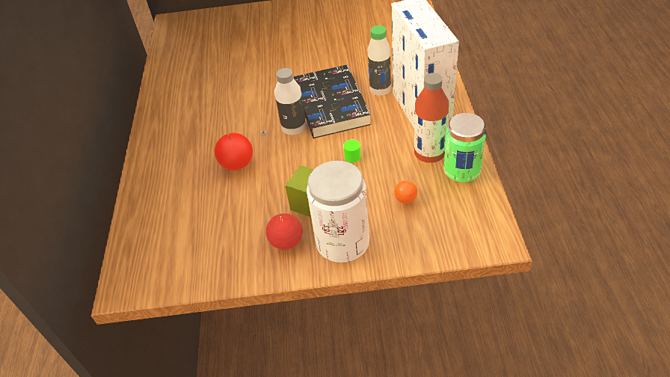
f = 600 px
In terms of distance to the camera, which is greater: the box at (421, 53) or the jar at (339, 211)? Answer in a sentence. I think the box.
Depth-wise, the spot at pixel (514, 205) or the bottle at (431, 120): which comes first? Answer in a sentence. The bottle at (431, 120) is closer.
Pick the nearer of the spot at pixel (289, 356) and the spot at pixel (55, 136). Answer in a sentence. The closer one is the spot at pixel (55, 136).
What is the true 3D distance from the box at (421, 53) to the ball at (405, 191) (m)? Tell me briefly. Estimated: 0.23 metres.
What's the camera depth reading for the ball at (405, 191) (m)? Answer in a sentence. It's 1.00 metres away.
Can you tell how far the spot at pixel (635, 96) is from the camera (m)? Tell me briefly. Depth: 2.39 metres.
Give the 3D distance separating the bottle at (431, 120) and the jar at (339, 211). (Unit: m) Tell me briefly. Somewhere around 0.27 metres.
